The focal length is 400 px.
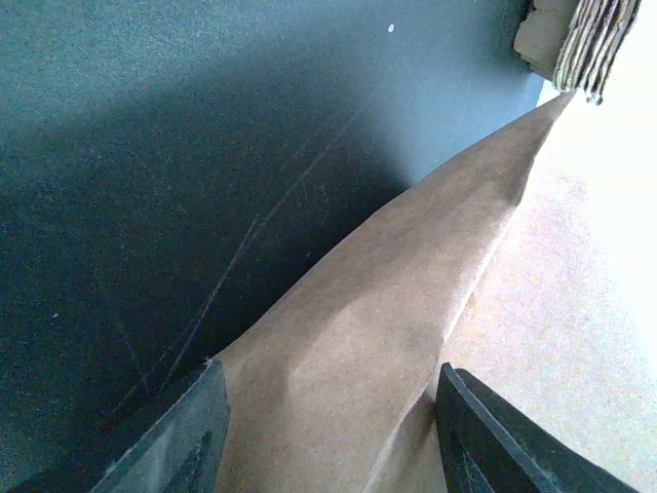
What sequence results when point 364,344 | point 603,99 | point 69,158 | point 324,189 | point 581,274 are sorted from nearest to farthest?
point 69,158 < point 364,344 < point 581,274 < point 324,189 < point 603,99

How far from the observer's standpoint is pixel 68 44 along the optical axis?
7.1 cm

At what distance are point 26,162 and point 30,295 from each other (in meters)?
0.028

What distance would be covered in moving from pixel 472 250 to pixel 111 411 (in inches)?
4.40

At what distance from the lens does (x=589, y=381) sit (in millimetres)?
119

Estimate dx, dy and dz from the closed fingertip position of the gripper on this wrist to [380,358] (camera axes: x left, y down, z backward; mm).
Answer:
(-12, -6, -4)

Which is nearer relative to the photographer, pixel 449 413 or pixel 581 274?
pixel 449 413

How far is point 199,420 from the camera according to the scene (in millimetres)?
78

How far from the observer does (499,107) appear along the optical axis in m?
0.381

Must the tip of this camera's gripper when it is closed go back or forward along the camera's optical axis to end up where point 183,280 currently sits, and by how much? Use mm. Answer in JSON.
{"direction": "forward", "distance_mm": 22}

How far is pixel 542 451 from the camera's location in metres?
0.056

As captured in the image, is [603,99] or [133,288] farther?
[603,99]

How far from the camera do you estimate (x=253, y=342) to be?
0.114 meters

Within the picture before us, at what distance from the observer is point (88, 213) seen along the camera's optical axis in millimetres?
86

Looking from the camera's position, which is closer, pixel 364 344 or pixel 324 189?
pixel 364 344

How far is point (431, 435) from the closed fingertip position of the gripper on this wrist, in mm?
27

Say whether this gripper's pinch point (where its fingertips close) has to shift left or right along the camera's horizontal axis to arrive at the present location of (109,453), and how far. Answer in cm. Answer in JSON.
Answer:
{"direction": "left", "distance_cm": 3.1}

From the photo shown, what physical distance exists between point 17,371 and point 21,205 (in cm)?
3.7

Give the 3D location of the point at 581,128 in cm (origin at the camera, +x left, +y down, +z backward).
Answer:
(-8.7, -4.2, -13.8)

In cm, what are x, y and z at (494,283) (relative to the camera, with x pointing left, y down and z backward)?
(-4.8, 1.0, -11.7)

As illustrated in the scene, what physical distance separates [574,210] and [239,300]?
11.7 centimetres

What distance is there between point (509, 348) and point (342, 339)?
50mm

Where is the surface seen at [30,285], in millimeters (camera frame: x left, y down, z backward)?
(61, 7, -81)

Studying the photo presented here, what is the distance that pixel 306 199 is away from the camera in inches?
6.19

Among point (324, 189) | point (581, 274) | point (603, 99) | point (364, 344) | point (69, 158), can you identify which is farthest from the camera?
point (603, 99)

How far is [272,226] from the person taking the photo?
14.5 centimetres

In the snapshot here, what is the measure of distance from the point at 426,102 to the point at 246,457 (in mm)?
198
